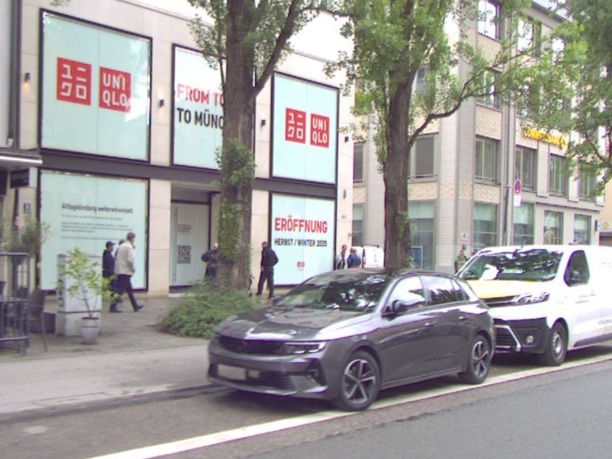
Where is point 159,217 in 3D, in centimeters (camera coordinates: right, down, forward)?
(-442, -35, 2125)

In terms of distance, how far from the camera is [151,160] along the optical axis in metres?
21.0

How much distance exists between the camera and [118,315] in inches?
592

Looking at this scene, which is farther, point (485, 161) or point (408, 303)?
point (485, 161)

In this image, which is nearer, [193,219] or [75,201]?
[75,201]

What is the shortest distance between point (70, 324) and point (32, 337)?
0.84 m

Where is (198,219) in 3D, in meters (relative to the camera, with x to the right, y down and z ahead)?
(-3.86, -0.35, 25.31)

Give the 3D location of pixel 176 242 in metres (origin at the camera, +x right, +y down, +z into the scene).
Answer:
(-4.48, 0.40, 24.44)

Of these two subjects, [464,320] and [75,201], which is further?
[75,201]

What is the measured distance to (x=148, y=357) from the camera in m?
9.92

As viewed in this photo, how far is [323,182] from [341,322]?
20096mm

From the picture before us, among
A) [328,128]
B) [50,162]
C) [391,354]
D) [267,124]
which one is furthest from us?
[328,128]

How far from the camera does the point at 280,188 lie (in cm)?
2559

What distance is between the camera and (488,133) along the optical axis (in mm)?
37611

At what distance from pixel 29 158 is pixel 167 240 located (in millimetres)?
6061

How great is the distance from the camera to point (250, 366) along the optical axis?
24.0 ft

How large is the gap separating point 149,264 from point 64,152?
166 inches

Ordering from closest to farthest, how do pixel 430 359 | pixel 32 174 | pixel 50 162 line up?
pixel 430 359 < pixel 32 174 < pixel 50 162

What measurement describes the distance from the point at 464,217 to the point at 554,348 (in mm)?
24573

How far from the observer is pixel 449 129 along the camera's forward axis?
35.9 meters

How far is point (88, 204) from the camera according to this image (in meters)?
19.3

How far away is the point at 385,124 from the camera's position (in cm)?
1984

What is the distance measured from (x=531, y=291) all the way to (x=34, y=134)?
1267cm
